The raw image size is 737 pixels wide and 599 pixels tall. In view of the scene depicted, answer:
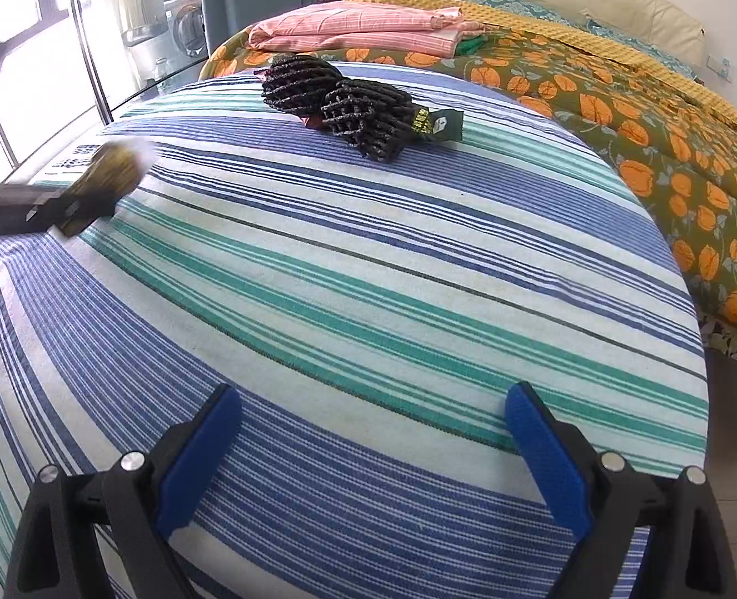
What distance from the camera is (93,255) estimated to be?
0.17 meters

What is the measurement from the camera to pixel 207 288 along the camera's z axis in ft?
0.48

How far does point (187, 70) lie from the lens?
53.91 inches

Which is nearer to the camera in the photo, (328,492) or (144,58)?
(328,492)

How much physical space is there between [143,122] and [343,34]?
12.20 inches

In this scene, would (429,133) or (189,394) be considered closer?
(189,394)

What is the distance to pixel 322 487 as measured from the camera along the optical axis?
0.312 ft

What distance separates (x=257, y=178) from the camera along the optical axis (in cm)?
20.2

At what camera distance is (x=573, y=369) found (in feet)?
0.39

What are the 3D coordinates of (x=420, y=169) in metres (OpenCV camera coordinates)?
(0.033, -0.082, 0.203)

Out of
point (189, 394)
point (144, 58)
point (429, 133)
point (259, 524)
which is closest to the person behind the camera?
point (259, 524)

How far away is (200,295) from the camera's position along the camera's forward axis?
0.469 ft

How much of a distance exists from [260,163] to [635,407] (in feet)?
0.83

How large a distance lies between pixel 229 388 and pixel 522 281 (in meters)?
0.13

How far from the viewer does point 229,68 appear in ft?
1.44

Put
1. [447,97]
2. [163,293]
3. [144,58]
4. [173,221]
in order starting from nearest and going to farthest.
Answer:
[163,293] < [173,221] < [447,97] < [144,58]

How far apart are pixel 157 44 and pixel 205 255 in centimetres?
295.2

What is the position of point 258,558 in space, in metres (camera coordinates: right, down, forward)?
(-0.034, 0.080, 0.079)

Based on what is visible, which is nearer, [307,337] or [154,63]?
[307,337]

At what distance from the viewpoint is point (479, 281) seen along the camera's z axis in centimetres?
14.6

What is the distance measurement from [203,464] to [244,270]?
9.3 cm

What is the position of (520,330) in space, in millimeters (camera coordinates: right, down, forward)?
(62, 13, 130)

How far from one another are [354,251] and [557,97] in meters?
0.37
